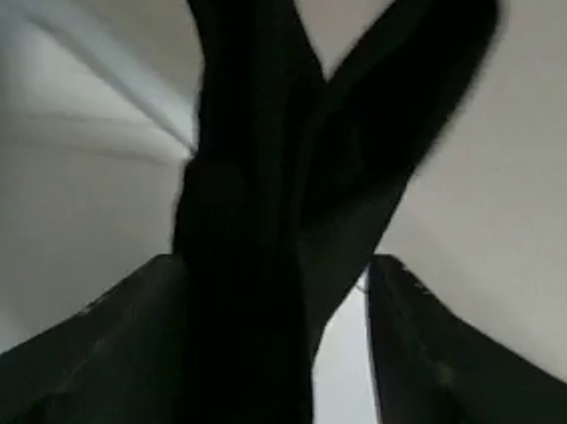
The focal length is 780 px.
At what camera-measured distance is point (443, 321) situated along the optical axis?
4.14 inches

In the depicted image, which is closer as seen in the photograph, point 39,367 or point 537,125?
point 39,367

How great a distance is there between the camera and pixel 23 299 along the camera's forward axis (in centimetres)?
33.4

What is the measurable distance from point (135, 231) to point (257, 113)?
0.861ft

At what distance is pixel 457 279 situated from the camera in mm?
486

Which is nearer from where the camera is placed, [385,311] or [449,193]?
[385,311]

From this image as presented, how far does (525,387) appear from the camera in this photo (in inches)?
3.23

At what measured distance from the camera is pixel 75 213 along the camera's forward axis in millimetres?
361

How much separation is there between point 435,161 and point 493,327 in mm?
160

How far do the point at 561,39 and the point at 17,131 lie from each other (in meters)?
0.24

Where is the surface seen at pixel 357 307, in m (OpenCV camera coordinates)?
(0.044, 0.056, 0.467)

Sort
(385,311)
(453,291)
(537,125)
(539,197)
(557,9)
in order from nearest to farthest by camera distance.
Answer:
(385,311)
(557,9)
(537,125)
(539,197)
(453,291)

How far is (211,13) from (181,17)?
0.27m

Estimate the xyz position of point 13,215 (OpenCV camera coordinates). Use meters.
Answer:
(-0.118, 0.001, 0.341)

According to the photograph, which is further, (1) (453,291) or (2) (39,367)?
(1) (453,291)

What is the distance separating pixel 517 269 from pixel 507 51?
16.4 cm

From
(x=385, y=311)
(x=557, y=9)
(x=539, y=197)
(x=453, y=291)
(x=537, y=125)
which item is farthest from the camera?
(x=453, y=291)

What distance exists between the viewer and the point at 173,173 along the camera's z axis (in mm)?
405

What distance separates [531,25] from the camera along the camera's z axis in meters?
0.32

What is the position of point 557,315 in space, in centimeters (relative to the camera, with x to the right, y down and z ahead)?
(17.0, 6.4, 48.3)

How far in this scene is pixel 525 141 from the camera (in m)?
0.38

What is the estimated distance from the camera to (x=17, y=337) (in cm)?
32.8

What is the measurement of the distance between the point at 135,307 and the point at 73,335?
0.01 meters
